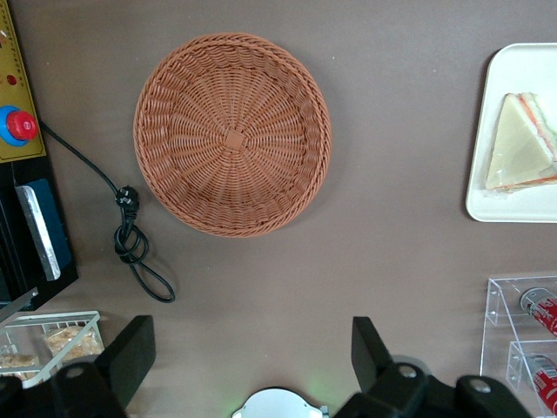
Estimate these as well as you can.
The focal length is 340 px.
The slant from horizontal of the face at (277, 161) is 2°.
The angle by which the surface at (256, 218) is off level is 55°.
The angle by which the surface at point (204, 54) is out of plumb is 37°.
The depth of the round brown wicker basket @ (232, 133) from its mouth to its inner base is 4.6 centimetres.
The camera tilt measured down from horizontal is 73°.
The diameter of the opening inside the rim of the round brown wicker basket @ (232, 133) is 27.4 centimetres.
